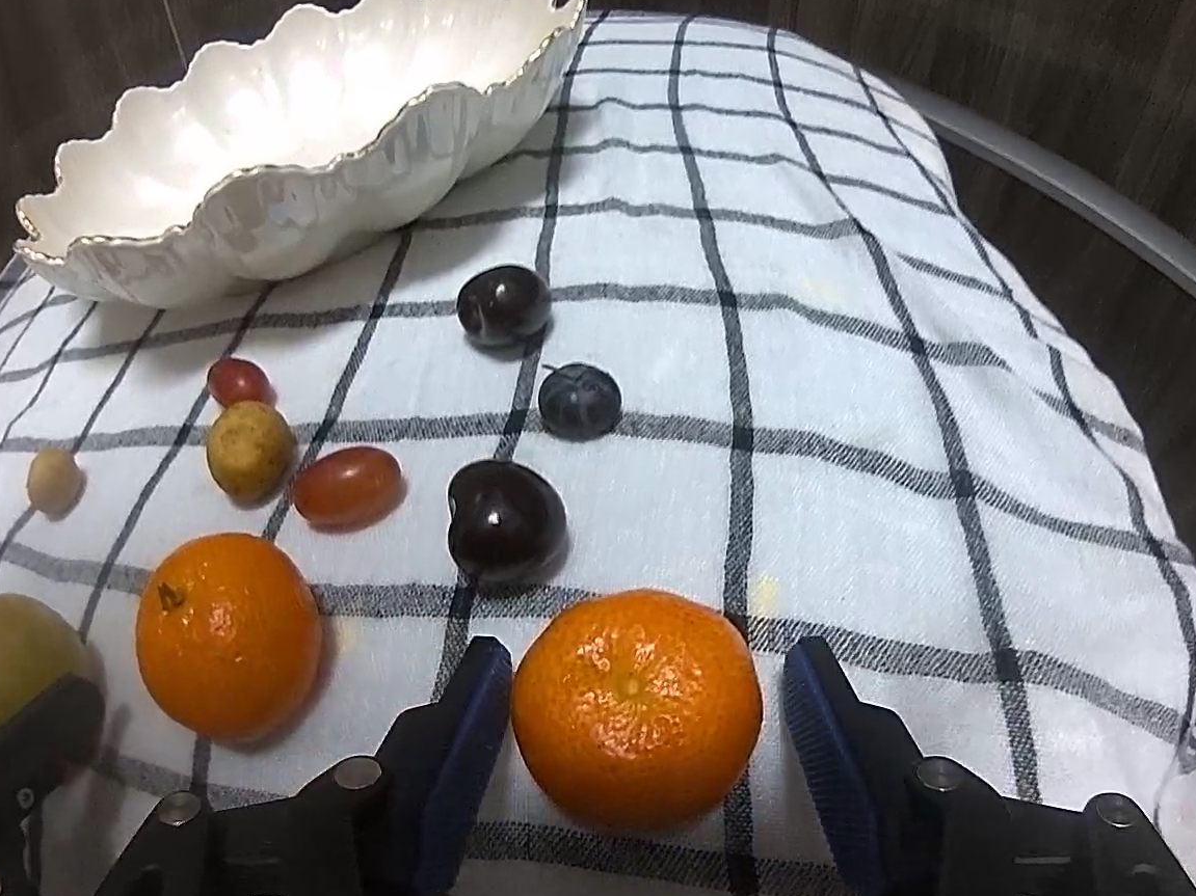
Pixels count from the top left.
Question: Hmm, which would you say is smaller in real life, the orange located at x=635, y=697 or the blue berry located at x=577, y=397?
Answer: blue berry

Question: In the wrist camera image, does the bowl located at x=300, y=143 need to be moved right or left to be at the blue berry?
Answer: right

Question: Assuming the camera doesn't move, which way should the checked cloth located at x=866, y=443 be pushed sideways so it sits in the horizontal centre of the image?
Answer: left

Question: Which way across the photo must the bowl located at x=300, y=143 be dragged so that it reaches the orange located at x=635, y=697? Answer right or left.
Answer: right

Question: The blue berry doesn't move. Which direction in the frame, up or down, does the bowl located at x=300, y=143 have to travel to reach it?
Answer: down

